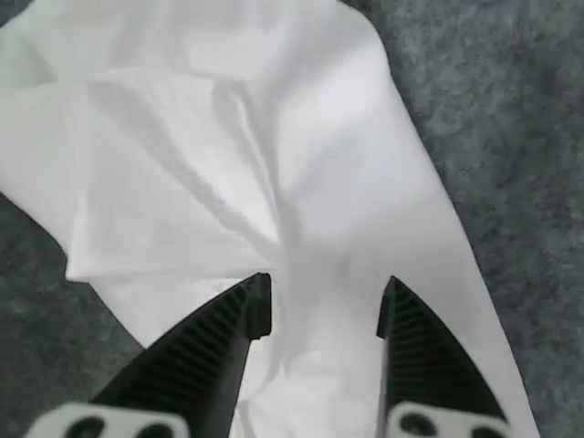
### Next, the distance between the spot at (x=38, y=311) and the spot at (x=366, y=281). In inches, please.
about 5.1 inches

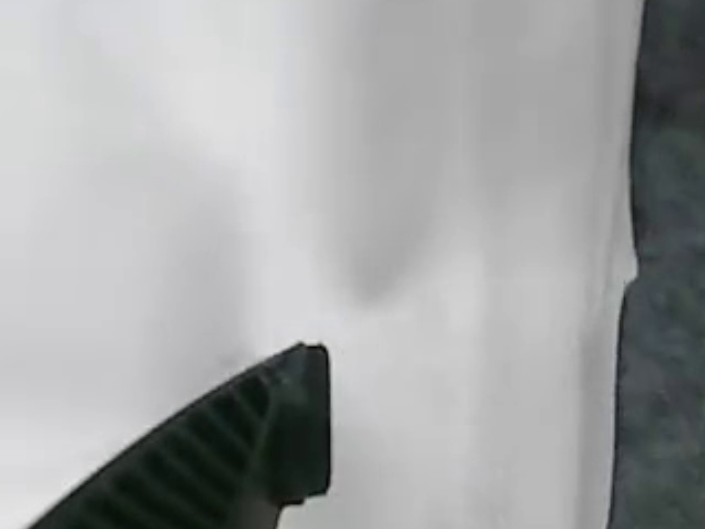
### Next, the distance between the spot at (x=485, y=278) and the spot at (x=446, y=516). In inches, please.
about 1.8 inches

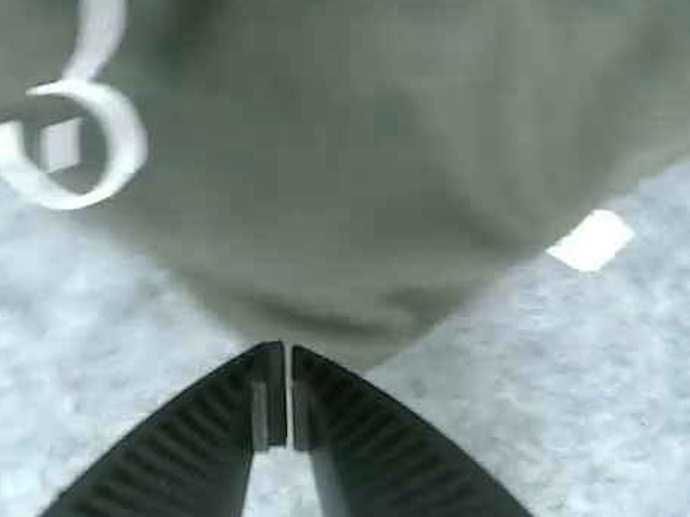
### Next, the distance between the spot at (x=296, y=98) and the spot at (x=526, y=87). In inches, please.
about 2.1 inches

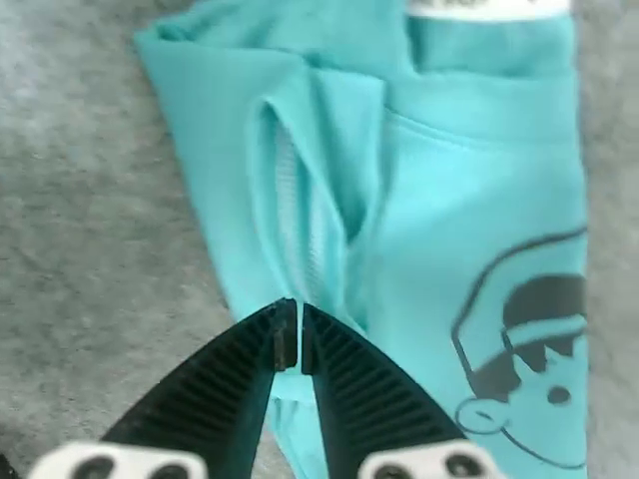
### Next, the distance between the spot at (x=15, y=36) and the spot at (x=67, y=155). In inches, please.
about 1.6 inches

